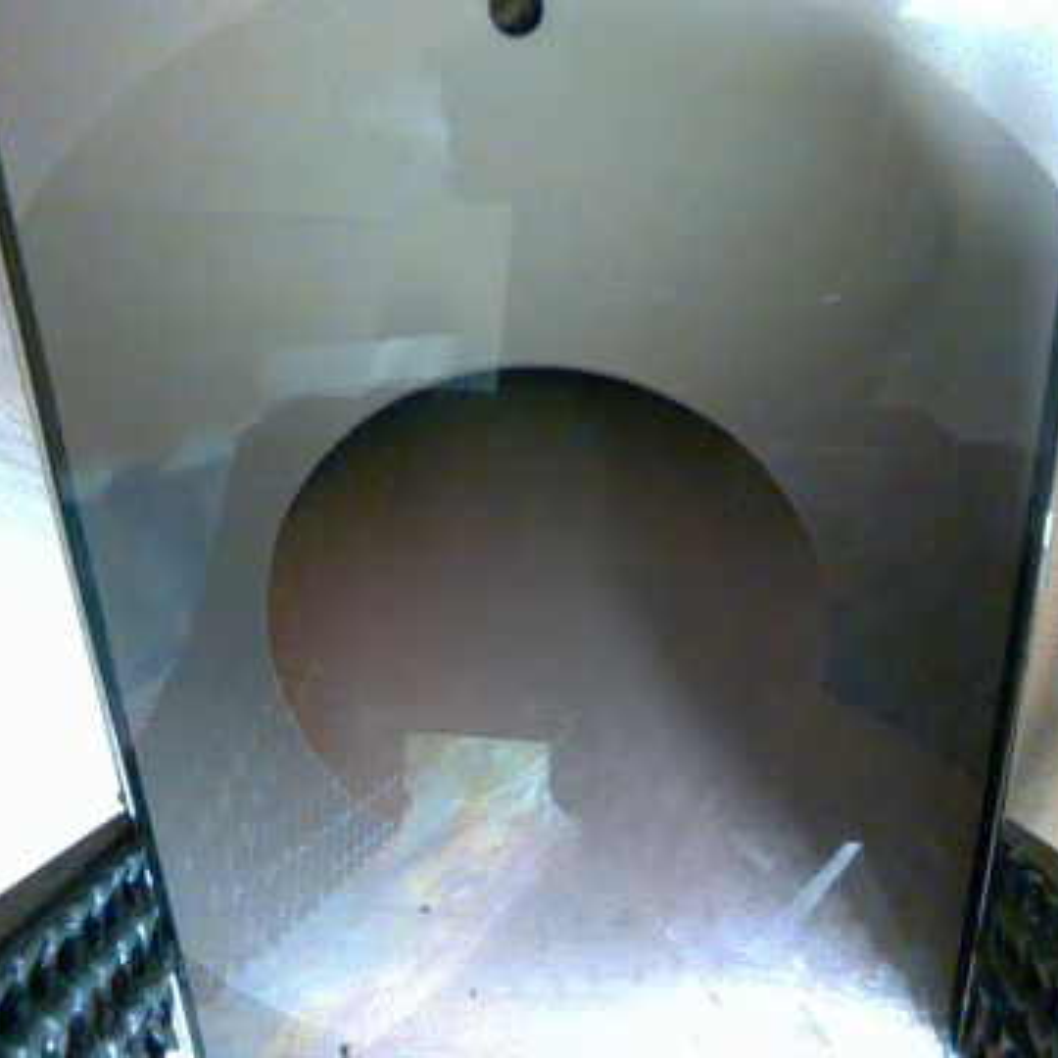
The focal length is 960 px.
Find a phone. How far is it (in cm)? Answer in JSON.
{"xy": [545, 298], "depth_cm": 7.1}
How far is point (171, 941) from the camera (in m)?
0.087
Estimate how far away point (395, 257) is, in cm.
7.0
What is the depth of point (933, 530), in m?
0.076
